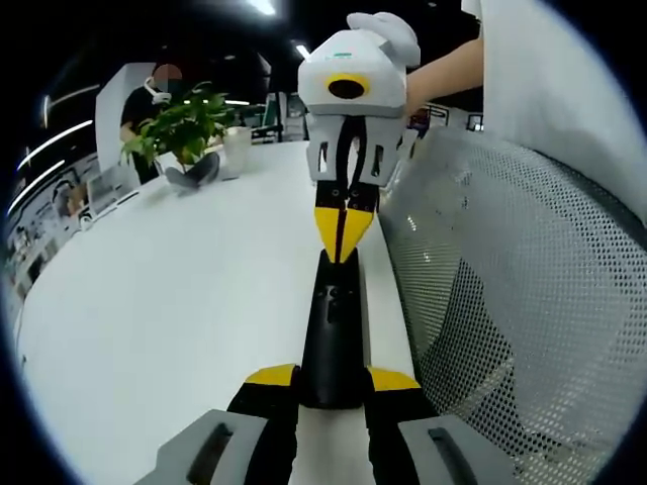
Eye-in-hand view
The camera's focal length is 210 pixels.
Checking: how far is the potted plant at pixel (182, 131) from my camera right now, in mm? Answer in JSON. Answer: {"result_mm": 395}
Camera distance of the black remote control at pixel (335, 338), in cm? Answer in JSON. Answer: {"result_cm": 14}
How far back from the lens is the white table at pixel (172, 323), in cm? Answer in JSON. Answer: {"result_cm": 15}
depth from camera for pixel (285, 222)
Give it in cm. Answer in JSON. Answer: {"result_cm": 30}
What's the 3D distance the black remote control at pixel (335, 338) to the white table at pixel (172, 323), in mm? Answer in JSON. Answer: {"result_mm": 151}
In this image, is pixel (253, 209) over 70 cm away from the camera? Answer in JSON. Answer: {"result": false}
